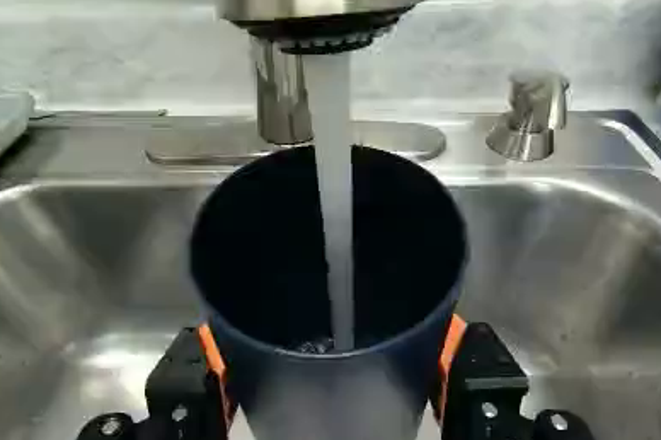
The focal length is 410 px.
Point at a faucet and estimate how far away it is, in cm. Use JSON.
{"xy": [522, 133], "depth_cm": 32.6}
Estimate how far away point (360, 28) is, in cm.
9.0
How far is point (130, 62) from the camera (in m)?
0.394
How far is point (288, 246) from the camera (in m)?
0.158
